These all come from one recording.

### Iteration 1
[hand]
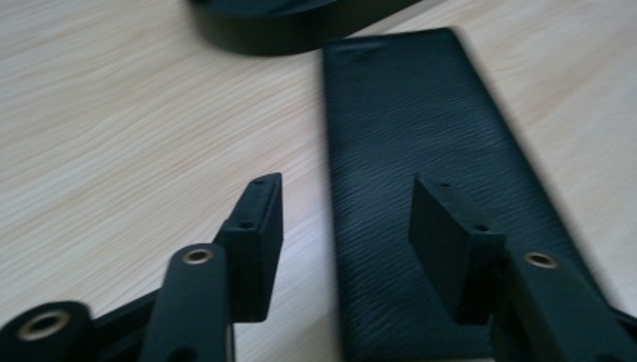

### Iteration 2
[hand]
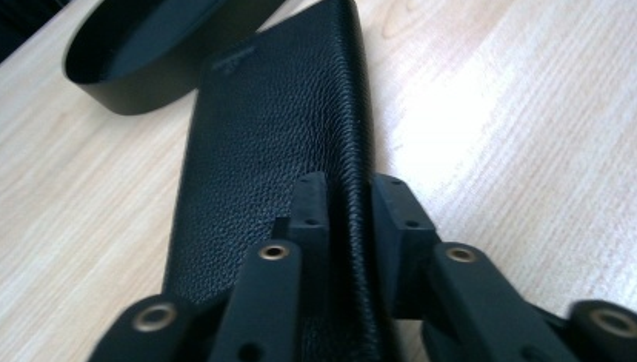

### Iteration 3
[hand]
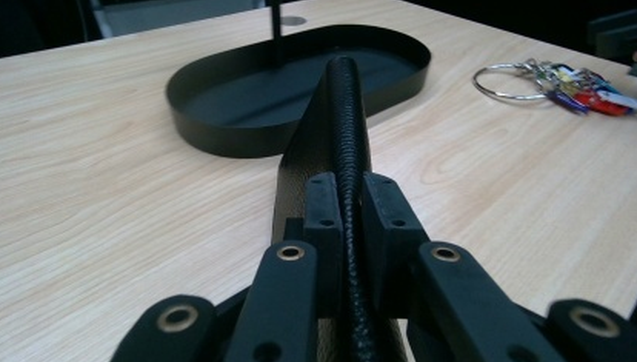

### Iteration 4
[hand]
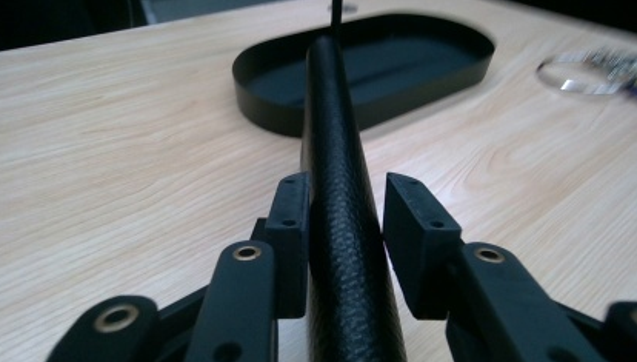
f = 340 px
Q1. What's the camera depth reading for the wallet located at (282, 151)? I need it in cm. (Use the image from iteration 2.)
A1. Its depth is about 13.4 cm.

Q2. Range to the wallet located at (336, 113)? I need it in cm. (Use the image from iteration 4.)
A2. Roughly 16.8 cm from the viewpoint.

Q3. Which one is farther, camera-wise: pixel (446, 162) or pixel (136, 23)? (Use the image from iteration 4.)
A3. Farther: pixel (136, 23)

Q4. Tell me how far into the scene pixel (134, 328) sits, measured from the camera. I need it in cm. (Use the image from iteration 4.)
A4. 5.4 cm or so.

